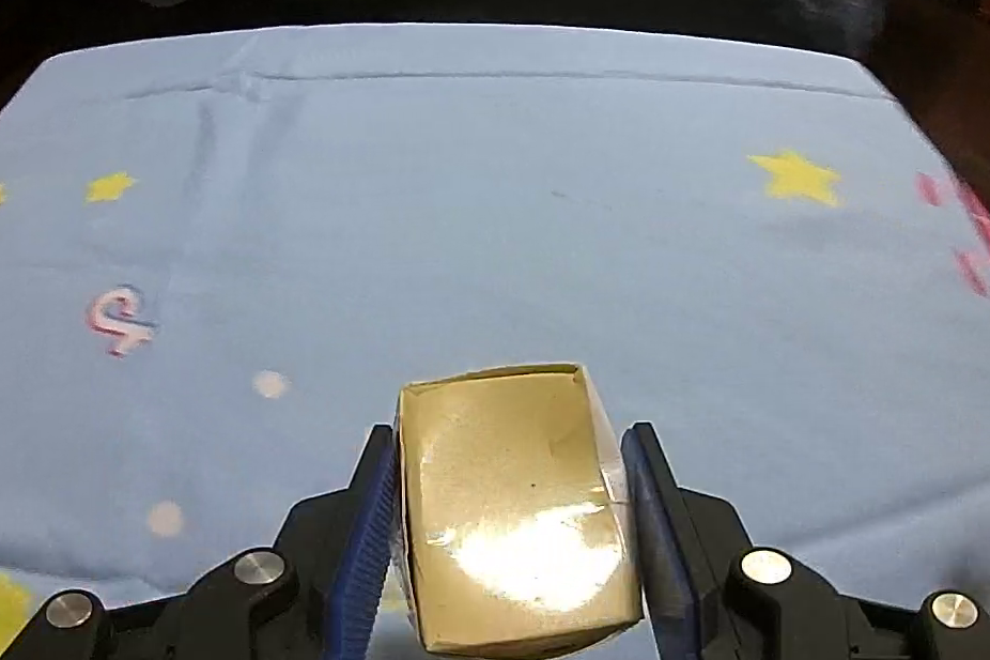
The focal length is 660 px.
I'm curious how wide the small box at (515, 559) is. 3.7 cm.
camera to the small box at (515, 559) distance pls 9.6 cm.
